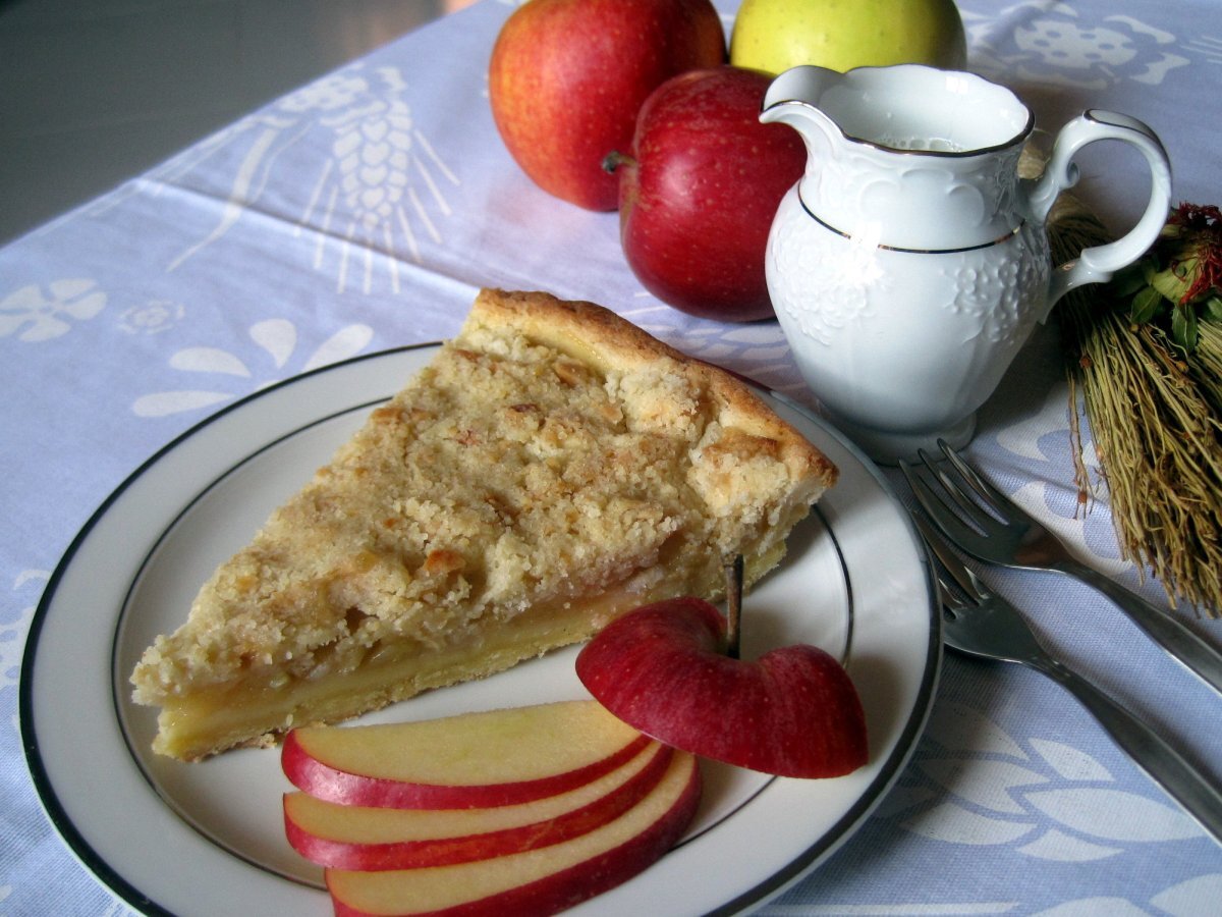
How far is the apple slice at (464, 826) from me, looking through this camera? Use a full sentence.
Relative to the camera, the apple slice at (464, 826) sits at a depth of 26.8 cm.
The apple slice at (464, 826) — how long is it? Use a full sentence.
The overall length of the apple slice at (464, 826) works out to 6.6 cm.
